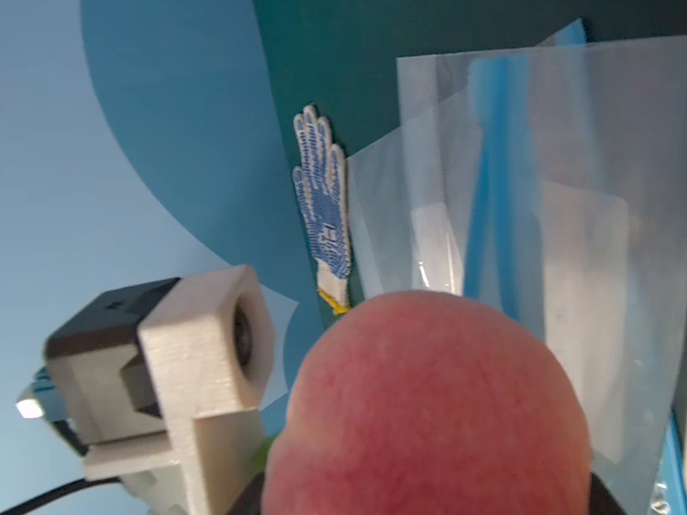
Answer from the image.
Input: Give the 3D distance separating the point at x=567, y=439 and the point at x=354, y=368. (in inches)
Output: Roughly 1.5 in.
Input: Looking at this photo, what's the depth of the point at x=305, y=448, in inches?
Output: Its depth is about 3.1 in.
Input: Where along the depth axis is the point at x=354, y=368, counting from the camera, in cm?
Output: 8.0 cm.
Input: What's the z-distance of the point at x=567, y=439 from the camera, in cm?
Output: Maybe 7.5 cm.
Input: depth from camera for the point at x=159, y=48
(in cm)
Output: About 62.9 cm from the camera.
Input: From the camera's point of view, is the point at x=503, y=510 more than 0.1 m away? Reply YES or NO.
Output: NO.
